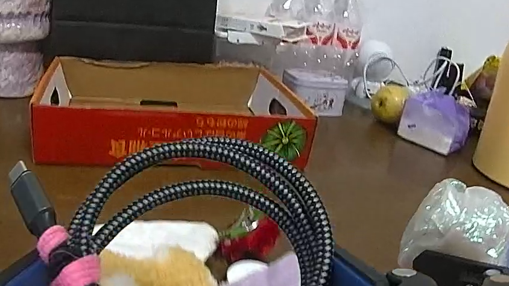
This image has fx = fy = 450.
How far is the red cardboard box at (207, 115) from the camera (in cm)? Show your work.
Real size ≈ 32.2 cm
Edges: (30, 109), (316, 120)
Size in pixels = √((316 − 30)² + (120 − 109)²) = 286 px
Depth = focal length × real size / size in pixels = 450 × 32.2 / 286 = 50.7 cm
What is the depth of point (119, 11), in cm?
66.5
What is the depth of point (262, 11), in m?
0.811
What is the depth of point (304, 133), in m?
0.519
